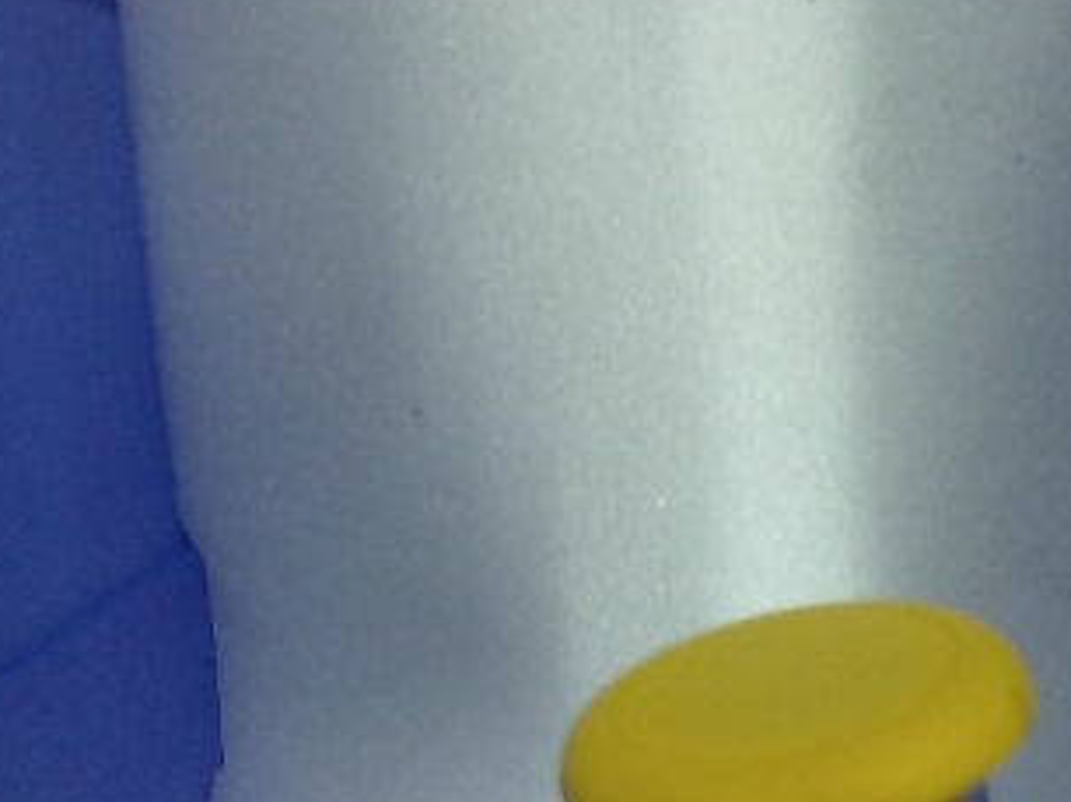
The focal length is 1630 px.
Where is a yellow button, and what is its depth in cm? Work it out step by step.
Position in the image: (803, 737)
Edge pixels: (569, 798), (1035, 704)
Span in pixels = sqrt((1035 - 569)^2 + (798 - 704)^2) = 475 px
Physical span ≈ 4.1 cm
Depth = focal length * physical span / span in pixels = 1630 * 4.1 / 475 = 14.1 cm
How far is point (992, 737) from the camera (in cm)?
13.8
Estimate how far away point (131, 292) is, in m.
0.203
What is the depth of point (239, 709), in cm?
22.1
